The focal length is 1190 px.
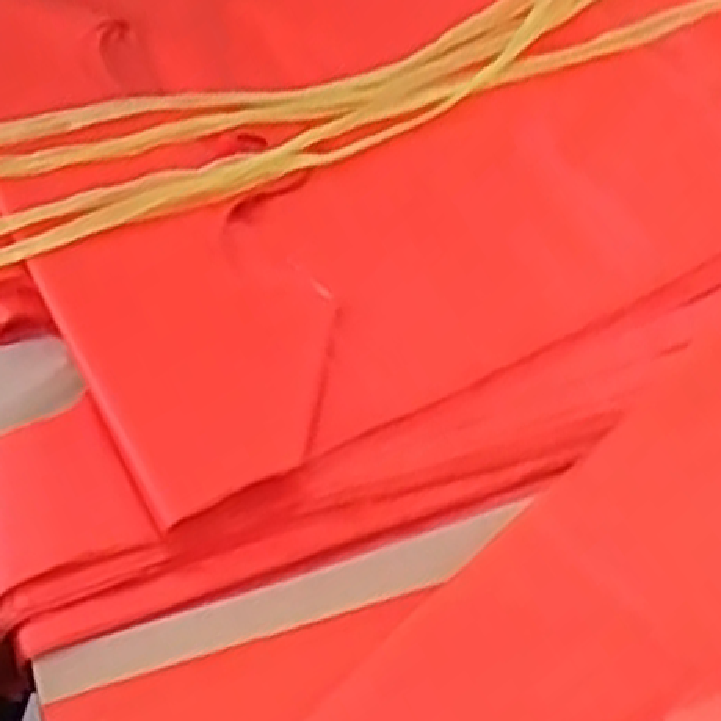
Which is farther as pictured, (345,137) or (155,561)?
(345,137)

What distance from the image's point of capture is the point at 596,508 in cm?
46.5

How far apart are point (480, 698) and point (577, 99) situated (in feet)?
1.015

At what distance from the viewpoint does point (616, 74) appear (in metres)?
0.599

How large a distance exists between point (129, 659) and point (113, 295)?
6.14 inches

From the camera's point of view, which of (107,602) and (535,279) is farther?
(535,279)

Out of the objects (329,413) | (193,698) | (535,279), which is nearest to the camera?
(193,698)

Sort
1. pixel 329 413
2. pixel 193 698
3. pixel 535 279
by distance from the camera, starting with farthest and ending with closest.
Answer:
pixel 535 279 → pixel 329 413 → pixel 193 698

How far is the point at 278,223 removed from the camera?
544 mm

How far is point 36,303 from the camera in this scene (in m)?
0.520

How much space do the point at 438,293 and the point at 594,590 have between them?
0.147 meters

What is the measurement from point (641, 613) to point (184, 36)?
381 millimetres

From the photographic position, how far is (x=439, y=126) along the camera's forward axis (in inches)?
23.11

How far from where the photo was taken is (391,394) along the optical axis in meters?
0.487

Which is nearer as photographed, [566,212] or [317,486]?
[317,486]

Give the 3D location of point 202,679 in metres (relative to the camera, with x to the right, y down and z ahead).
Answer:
(-0.056, 0.113, 0.426)

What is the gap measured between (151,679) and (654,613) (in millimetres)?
182

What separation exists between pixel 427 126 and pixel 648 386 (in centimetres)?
17.8

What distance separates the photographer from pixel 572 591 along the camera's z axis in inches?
17.45

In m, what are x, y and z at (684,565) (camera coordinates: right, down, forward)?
(0.120, 0.076, 0.448)

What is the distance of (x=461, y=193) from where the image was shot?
0.553 meters

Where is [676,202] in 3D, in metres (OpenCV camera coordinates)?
(0.146, -0.073, 0.550)

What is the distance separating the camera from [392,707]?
16.13 inches
